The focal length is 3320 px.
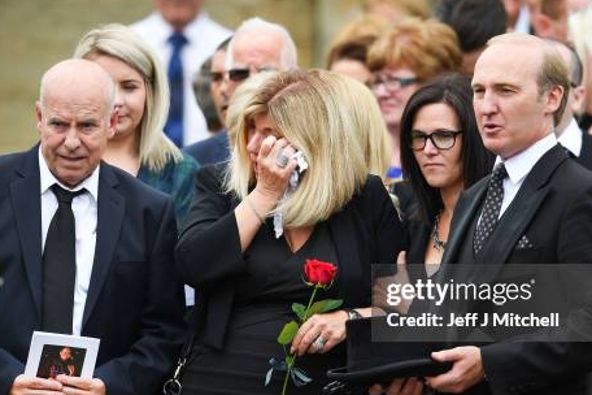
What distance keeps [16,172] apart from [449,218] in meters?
1.71

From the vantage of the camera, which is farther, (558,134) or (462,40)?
(462,40)

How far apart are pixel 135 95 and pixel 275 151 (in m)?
2.30

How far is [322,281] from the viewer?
11569 mm

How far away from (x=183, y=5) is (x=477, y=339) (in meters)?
9.59

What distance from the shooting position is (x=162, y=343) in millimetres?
12357

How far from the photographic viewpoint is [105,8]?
993 inches

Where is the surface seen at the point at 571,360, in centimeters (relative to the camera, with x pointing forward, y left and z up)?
(1064, -88, -52)

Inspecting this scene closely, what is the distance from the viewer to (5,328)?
1194cm

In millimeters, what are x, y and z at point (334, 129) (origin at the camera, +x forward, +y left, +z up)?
(12243, -141, 251)

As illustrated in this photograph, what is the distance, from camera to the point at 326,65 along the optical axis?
17.9 metres

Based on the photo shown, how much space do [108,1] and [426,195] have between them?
12.6 meters

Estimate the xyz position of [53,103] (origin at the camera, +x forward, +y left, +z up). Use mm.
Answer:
(12120, 883, 343)

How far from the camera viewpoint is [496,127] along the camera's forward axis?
36.5 ft

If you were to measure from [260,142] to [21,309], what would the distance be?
1.11m

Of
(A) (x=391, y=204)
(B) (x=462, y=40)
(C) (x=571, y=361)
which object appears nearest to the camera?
(C) (x=571, y=361)

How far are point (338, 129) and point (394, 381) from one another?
1.13m

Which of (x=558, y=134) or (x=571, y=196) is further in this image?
(x=558, y=134)

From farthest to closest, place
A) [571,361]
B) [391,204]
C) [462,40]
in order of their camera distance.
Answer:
[462,40] → [391,204] → [571,361]

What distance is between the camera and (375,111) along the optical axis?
41.7 feet

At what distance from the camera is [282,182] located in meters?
12.0

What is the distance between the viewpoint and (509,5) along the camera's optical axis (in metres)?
20.1

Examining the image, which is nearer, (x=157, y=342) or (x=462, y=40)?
(x=157, y=342)
